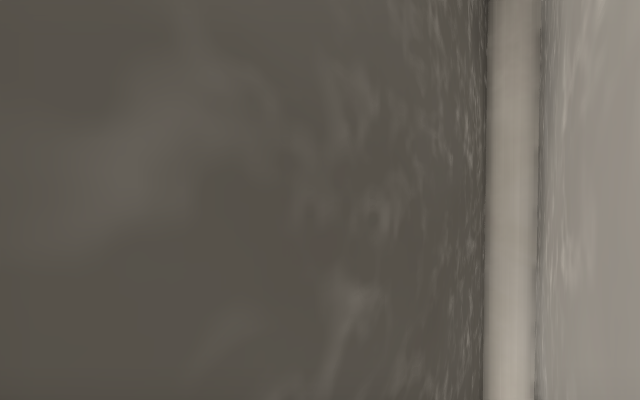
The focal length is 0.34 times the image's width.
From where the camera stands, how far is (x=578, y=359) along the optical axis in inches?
5.46

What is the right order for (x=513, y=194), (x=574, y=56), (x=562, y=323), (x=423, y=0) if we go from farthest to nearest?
(x=513, y=194)
(x=423, y=0)
(x=562, y=323)
(x=574, y=56)

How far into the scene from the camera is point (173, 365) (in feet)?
0.284

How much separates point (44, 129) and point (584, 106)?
234 mm

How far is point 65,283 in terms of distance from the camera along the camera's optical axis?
66 millimetres

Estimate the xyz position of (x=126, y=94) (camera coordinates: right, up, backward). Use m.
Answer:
(-0.061, 0.033, -0.076)

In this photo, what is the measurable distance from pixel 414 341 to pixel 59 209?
322mm

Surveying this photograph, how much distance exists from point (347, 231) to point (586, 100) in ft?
0.498

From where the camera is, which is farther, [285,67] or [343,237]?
[343,237]

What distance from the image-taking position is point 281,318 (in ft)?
0.410

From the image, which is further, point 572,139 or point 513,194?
point 513,194

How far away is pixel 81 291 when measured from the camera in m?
0.068

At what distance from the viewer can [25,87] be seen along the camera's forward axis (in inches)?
2.38

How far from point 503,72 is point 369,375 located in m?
0.891

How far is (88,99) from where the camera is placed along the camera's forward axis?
0.069 meters

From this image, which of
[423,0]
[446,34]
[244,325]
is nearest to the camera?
[244,325]

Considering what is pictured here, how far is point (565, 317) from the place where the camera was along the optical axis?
0.185 m

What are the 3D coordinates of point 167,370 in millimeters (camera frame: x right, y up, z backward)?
(-54, -61, -85)

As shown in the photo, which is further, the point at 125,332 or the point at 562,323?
the point at 562,323

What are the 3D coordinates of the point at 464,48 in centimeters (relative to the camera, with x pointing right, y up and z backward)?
(28.5, 29.9, -47.3)

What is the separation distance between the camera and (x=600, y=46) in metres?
0.106

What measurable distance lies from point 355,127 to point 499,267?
0.795 m

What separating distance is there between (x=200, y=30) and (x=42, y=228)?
0.272ft
